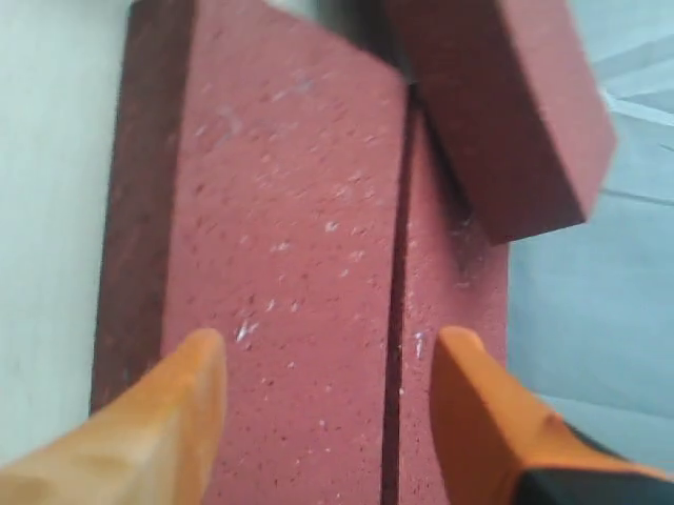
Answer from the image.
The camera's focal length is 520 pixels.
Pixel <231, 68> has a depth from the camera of 0.177 m.
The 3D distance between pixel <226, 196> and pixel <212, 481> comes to 0.097 m.
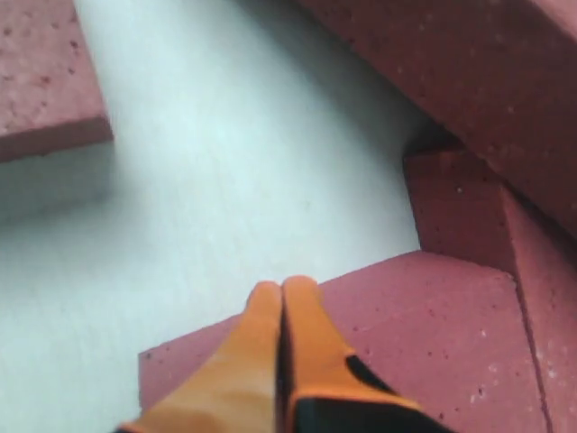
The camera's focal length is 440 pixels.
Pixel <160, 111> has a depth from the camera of 0.147 m.
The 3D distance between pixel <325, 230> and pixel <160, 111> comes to 0.073 m.
